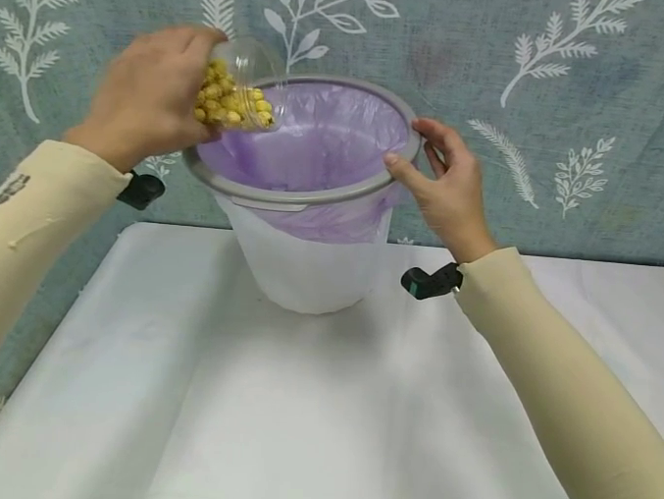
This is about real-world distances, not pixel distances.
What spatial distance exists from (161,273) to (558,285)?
62.2 centimetres

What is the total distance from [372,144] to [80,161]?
335 mm

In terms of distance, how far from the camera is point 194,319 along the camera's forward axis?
2.329 feet

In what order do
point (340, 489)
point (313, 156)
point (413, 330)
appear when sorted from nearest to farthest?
point (340, 489) < point (313, 156) < point (413, 330)

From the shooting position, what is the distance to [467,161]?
44.8 centimetres

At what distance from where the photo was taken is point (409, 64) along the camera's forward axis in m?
0.581

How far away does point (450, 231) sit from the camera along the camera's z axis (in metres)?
0.436

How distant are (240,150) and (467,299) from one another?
0.359 metres

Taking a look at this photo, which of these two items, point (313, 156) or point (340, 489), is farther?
point (313, 156)

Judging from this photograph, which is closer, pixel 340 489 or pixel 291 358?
pixel 340 489

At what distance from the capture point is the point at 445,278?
1.464ft

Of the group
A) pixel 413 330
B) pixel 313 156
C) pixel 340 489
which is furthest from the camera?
pixel 413 330

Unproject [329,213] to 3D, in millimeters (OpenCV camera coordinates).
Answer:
(-2, -40, 477)

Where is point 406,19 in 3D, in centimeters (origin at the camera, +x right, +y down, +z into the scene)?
(8.8, -30.2, 53.4)

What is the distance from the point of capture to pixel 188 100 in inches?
15.93

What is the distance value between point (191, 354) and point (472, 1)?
2.003ft

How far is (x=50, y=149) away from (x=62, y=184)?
0.034 metres

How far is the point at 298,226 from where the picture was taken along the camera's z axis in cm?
48.2

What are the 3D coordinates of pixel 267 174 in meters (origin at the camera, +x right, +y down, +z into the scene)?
(-0.084, -0.111, 0.627)

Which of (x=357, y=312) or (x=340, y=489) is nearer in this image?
(x=340, y=489)

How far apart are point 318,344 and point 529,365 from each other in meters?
0.364

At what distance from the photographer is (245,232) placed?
0.545m

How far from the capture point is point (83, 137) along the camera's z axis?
36.2 cm
